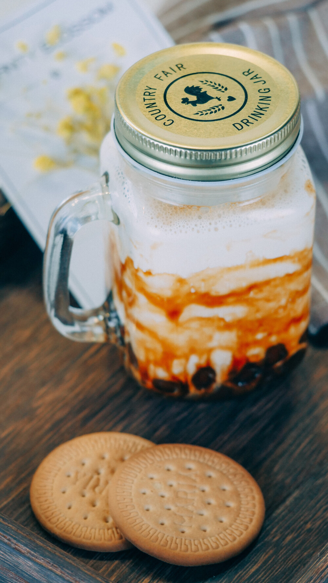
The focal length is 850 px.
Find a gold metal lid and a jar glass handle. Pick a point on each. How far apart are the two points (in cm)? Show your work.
Gold metal lid: pixel (207, 110), depth ≈ 31.6 cm
Jar glass handle: pixel (60, 262), depth ≈ 36.0 cm
Gap across the image ≈ 8.1 cm
Depth gap = 36.0 − 31.6 = 4.4 cm
Distance = √(gap across the image² + depth gap²) = √(8.1² + 4.4²) = 9.2 cm
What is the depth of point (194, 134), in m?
0.306
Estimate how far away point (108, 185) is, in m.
0.346
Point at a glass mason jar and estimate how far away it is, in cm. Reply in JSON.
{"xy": [199, 224], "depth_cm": 32.2}
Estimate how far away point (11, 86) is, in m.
0.433
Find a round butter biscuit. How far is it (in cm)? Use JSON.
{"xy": [186, 504], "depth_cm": 32.6}
